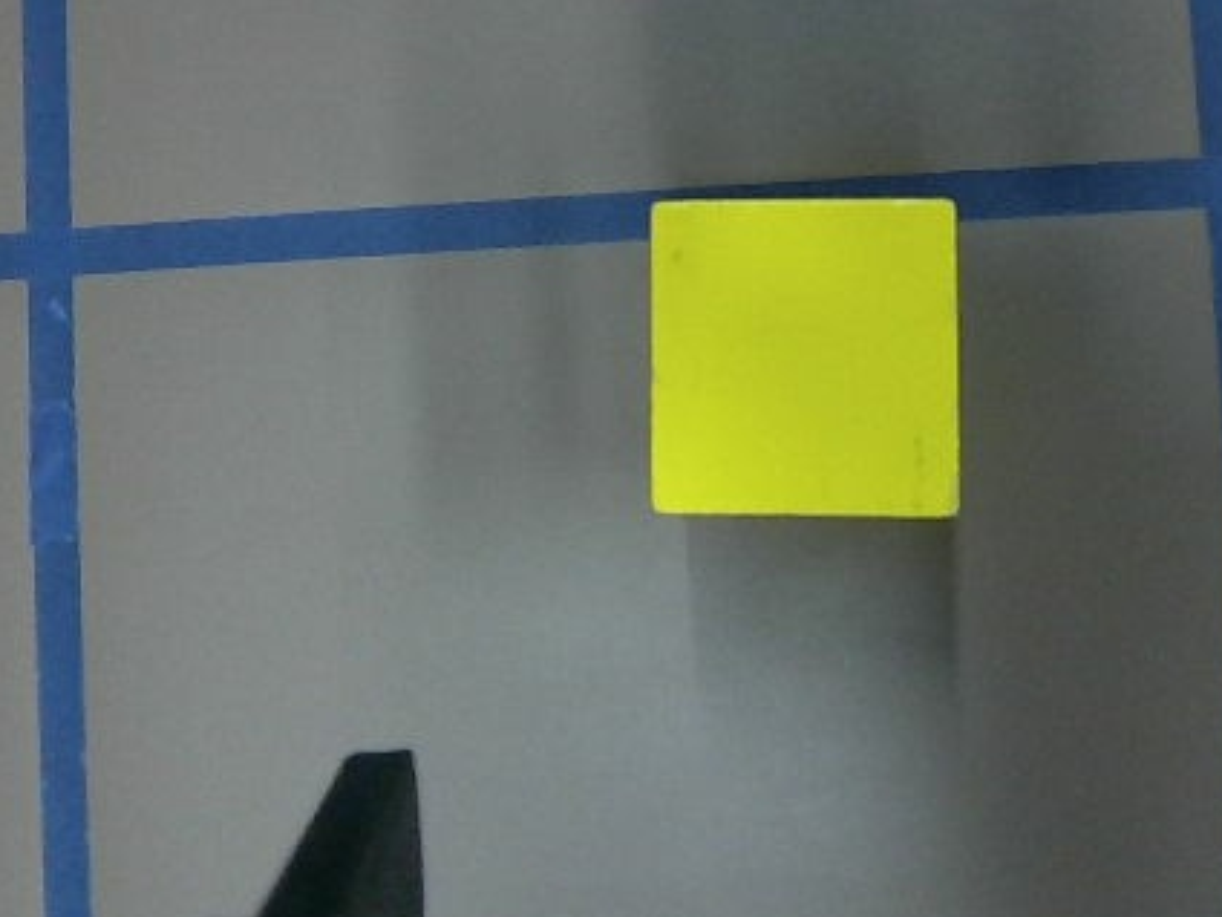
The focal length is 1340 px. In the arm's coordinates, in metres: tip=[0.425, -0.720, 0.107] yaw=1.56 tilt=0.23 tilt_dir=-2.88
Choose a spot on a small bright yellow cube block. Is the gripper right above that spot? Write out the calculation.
Small bright yellow cube block: pixel (805, 312)
Spot straight below the gripper: (817, 646)
Error right in the image ≈ 0.000 m
Error up in the image ≈ 0.061 m
Image right, in the arm's axes = (cos(yaw), sin(yaw)) = (cos(1.56), sin(1.56)) = (0.011, 1.000)
Image up, in the arm's axes = (-sin(yaw), cos(yaw)) = (-1.000, 0.011)
Move = error right · image right + error up · image up = 0.000 · (0.011, 1.000) + 0.061 · (-1.000, 0.011) = (-0.061, 0.001) m
New position = tip + move = (0.425, -0.720) + (-0.061, 0.001) = (0.364, -0.719) m
Distance to move = √((-0.061)² + 0.001²) = 0.061 m
Lined up (within 0.02 m)? 0.061 ≥ 0.02, so no
